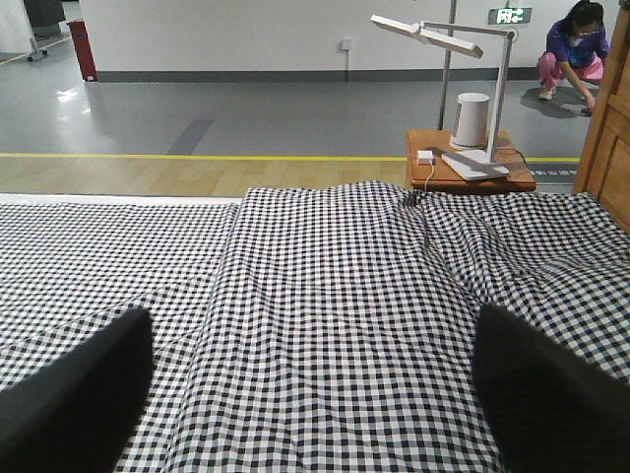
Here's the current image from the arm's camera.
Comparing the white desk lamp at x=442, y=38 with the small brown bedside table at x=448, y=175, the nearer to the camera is the white desk lamp.
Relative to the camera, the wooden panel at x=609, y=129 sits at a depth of 1.32 m.
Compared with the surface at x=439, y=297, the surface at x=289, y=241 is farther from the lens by 0.22 m.
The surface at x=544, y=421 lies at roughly 0.09 m from the camera.
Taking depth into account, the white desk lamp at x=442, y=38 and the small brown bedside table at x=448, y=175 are 0.48 m apart.
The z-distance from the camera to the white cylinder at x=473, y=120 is 1.79 m.
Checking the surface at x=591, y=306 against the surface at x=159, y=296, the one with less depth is the surface at x=591, y=306.
